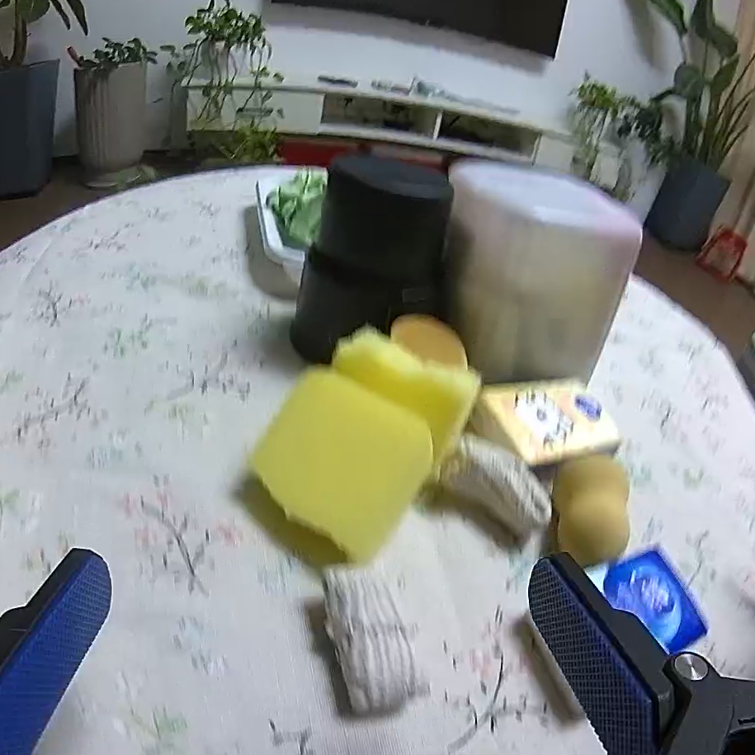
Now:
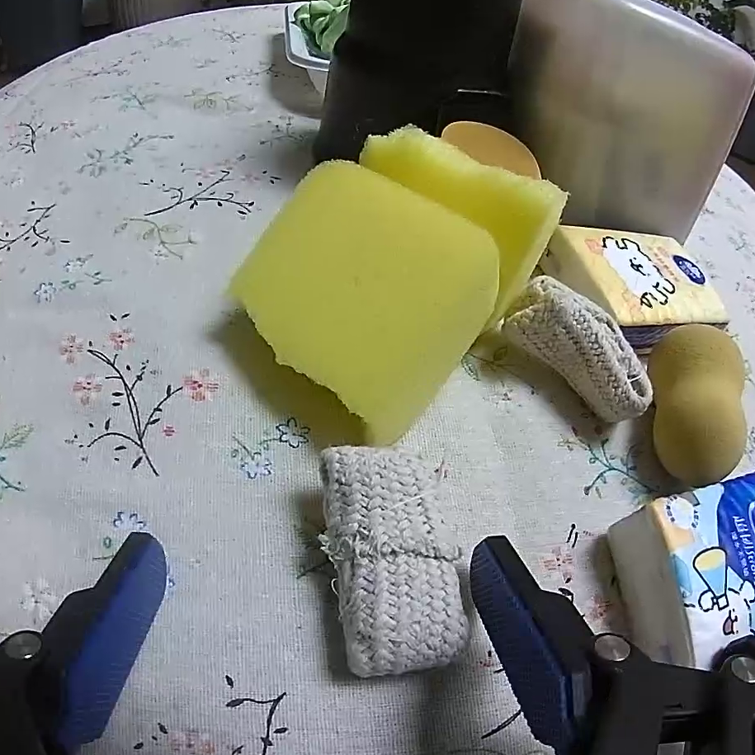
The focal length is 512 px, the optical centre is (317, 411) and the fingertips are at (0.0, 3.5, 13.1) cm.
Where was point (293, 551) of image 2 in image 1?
[306, 637]
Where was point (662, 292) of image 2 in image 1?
[562, 433]
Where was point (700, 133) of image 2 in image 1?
[593, 297]
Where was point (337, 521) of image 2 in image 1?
[336, 615]
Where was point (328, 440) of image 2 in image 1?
[324, 561]
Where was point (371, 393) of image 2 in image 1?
[353, 533]
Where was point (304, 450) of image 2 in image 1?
[307, 570]
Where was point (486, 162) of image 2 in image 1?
[423, 356]
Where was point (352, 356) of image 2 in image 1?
[339, 511]
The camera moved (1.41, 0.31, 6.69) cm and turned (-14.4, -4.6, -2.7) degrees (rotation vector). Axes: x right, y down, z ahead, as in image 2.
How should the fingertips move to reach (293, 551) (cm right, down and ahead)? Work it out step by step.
In image 1: (306, 637)
Lens distortion: too large to triangulate
Depth ≈ 12.4 cm
Right of the camera = (x - centre x) × depth / focal length = (293 - 317) × 12.4 / 512 = -0.6 cm
Down from the camera = (y - centre y) × depth / focal length = (551 - 411) × 12.4 / 512 = 3.4 cm
Offset = (right, down, depth) - fingertips = (-0.6, 3.4, 12.4) - (0.0, 3.5, 13.1) = (-0.6, -0.1, -0.7) cm
Between the fingers? yes
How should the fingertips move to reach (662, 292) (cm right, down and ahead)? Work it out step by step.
In image 1: (562, 433)
Lens distortion: too large to triangulate
Depth ≈ 15.7 cm
Right of the camera ≈ 13.1 cm
Down from the camera ≈ -4.5 cm
Offset = (right, down, depth) - fingertips = (13.1, -4.5, 15.7) - (0.0, 3.5, 13.1) = (13.1, -8.0, 2.6) cm
Between the fingers? no
